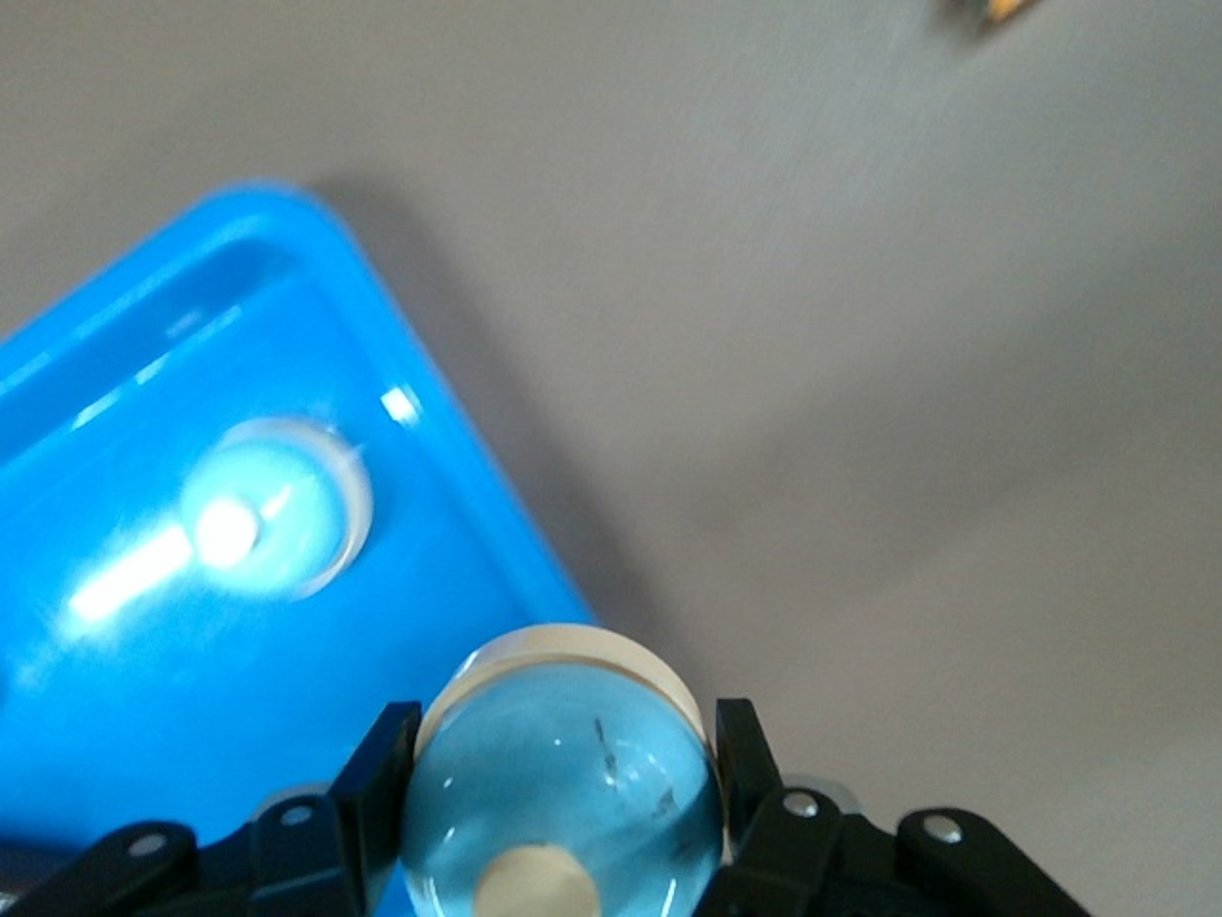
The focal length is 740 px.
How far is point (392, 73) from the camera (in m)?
0.247
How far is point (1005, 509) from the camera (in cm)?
26.3
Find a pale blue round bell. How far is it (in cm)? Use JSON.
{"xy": [566, 774], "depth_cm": 12.0}
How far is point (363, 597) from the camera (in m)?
0.280
